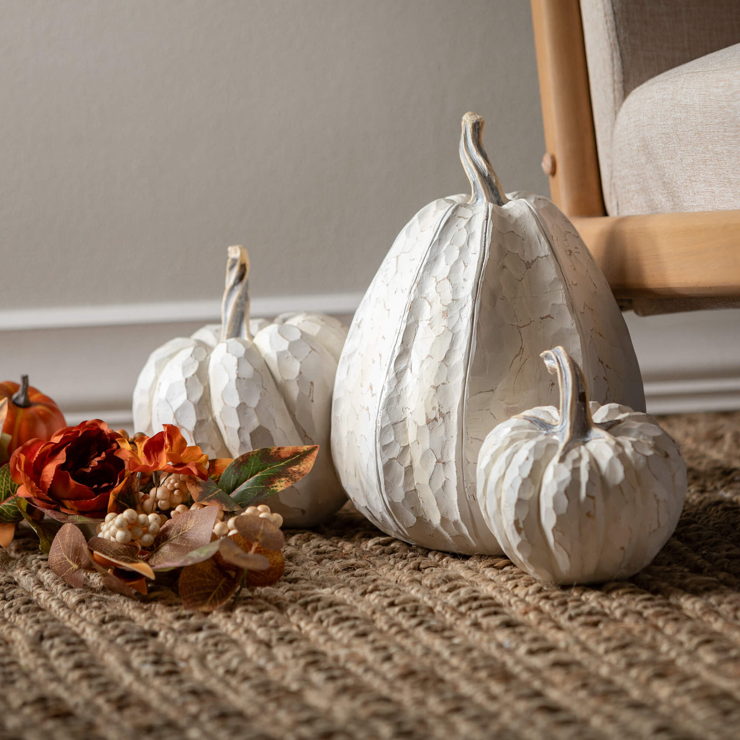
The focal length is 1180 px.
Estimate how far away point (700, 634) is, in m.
0.615
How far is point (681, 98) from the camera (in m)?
0.769
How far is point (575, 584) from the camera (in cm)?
68.5
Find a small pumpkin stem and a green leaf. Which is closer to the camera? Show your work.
Small pumpkin stem: at (570, 398), depth ≈ 67.4 cm
Green leaf: at (266, 472), depth ≈ 74.3 cm
Comparison: 67.4 < 74.3
Answer: small pumpkin stem
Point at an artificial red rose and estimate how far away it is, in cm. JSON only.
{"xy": [70, 469], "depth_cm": 76.4}
